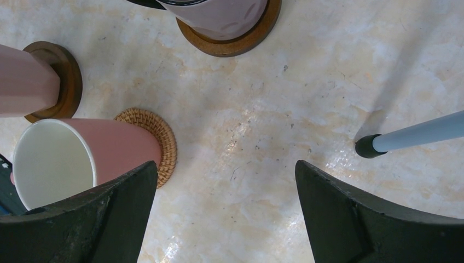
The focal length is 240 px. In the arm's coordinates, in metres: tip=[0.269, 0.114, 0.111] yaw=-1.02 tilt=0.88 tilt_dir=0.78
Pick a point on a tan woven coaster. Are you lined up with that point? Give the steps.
Tan woven coaster: at (142, 118)
Spot straight below the gripper: (252, 151)
Error right in the image ≈ -0.129 m
Error up in the image ≈ 0.035 m
Image right, in the arm's axes = (cos(yaw), sin(yaw)) = (cos(-1.02), sin(-1.02)) = (0.523, -0.852)
Image up, in the arm's axes = (-sin(yaw), cos(yaw)) = (0.852, 0.523)
Move = error right × image right + error up × image up = -0.129 × (0.523, -0.852) + 0.035 × (0.852, 0.523) = (-0.038, 0.128) m
Target = tip + move = (0.269, 0.114) + (-0.038, 0.128) = (0.231, 0.242) m
Distance to move = √((-0.038)² + 0.128²) = 0.134 m
Lined up (within 0.02 m)? 0.134 ≥ 0.02, so no
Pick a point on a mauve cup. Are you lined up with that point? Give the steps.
Mauve cup: at (74, 153)
Spot straight below the gripper: (252, 151)
Error right in the image ≈ -0.155 m
Error up in the image ≈ -0.001 m
Image right, in the arm's axes = (cos(yaw), sin(yaw)) = (cos(-1.02), sin(-1.02)) = (0.523, -0.852)
Image up, in the arm's axes = (-sin(yaw), cos(yaw)) = (0.852, 0.523)
Move = error right × image right + error up × image up = -0.155 × (0.523, -0.852) + (-0.001) × (0.852, 0.523) = (-0.082, 0.132) m
Target = tip + move = (0.269, 0.114) + (-0.082, 0.132) = (0.187, 0.246) m
Distance to move = √((-0.082)² + 0.132²) = 0.155 m
Lined up (within 0.02 m)? 0.155 ≥ 0.02, so no
